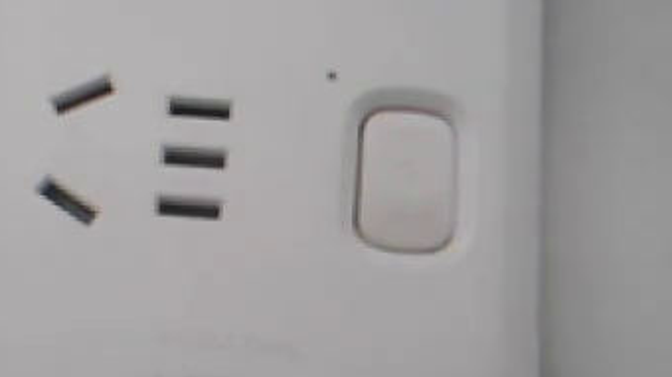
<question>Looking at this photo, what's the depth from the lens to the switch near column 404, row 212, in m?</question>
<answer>0.115</answer>
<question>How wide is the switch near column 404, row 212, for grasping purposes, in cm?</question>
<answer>1.2</answer>
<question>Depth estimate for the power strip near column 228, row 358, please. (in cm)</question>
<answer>11.0</answer>
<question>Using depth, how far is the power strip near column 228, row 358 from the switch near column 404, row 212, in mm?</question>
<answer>27</answer>
